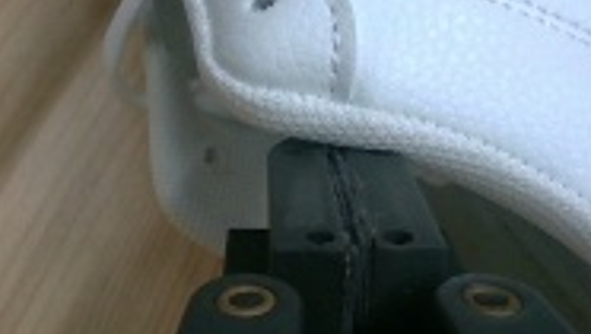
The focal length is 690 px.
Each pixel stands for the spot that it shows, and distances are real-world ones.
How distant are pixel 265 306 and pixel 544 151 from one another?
0.157 feet

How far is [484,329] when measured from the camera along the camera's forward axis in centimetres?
7.0

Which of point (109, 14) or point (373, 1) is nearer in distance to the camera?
point (373, 1)

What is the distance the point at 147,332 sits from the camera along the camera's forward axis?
15.9 cm

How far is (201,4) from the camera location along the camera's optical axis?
0.347ft

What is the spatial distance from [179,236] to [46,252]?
3.2 cm

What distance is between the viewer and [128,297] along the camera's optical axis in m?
0.162

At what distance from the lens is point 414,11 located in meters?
0.100

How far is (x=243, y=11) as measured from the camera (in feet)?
0.332

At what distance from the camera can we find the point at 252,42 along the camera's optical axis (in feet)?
0.327

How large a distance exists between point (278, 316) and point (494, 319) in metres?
0.022

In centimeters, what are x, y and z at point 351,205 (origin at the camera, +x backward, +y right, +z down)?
(-9.1, 0.7, 0.5)

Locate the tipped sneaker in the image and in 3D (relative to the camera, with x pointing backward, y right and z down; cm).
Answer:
(544, 27), at (-10.4, 3.7, -2.1)

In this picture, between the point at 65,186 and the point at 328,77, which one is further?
the point at 65,186

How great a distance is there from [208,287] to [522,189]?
4.7cm

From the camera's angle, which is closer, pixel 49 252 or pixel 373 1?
pixel 373 1

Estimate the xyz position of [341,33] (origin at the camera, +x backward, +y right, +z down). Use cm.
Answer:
(-9.8, 0.6, -1.9)

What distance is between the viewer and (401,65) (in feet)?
0.321
